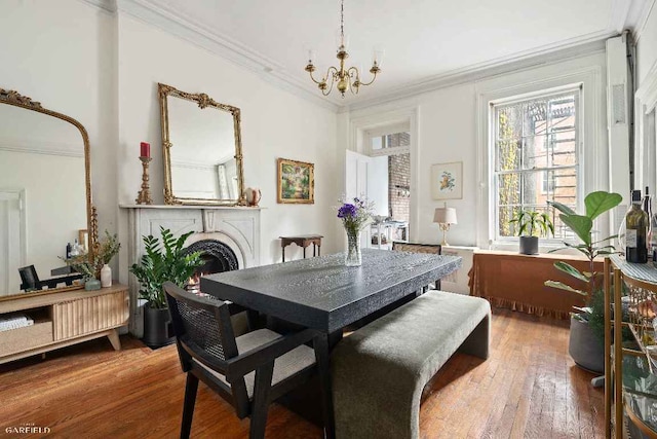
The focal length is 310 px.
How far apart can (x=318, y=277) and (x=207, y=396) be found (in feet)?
3.39

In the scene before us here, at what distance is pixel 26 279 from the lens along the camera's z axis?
2.45m

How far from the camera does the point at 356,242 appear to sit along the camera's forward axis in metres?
2.24

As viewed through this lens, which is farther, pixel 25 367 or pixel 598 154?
pixel 598 154

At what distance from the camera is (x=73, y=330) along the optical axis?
2.41m

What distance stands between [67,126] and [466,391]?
3705 millimetres

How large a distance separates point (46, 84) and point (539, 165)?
208 inches

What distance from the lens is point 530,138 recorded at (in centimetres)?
411

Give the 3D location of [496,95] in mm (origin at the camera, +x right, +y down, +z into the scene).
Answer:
(2227, -1648, 4160)

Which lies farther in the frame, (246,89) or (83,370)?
(246,89)

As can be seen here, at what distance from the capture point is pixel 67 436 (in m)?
1.61

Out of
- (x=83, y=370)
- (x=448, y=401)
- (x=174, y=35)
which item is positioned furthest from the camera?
(x=174, y=35)

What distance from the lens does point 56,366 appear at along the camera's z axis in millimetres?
2334

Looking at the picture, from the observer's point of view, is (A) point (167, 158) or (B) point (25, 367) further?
(A) point (167, 158)

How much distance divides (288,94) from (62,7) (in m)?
2.63

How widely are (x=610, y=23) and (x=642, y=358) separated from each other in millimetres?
3491

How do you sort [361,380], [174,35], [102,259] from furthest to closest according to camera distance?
[174,35], [102,259], [361,380]

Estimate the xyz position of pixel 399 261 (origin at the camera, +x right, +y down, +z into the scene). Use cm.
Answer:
(54, 32, 239)

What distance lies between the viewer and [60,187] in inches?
103

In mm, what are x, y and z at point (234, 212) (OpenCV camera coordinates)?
(-1105, -85, 3689)

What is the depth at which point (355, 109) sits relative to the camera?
214 inches

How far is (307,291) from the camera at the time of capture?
1.55 m

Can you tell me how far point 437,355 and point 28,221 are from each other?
3.12 meters
